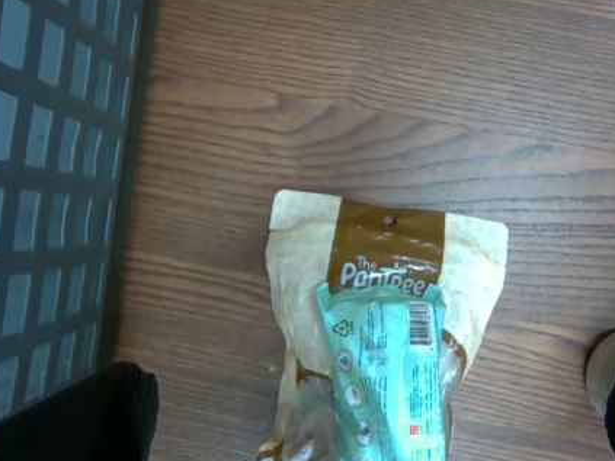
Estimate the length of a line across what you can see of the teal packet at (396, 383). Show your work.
Real size ≈ 6.0 cm
Edges: (333, 385), (439, 382)
Size in pixels = √((439 - 333)² + (385 - 382)²) = 106 px
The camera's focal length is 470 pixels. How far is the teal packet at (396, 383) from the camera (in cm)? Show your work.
Depth = focal length · real size / size in pixels = 470 · 6.0 / 106 = 26.6 cm
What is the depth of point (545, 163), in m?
0.314
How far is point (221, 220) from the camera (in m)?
0.317
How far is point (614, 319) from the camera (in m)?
0.312
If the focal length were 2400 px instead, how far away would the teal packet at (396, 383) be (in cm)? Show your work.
Depth = focal length · real size / size in pixels = 2400 · 6.0 / 106 = 135.8 cm
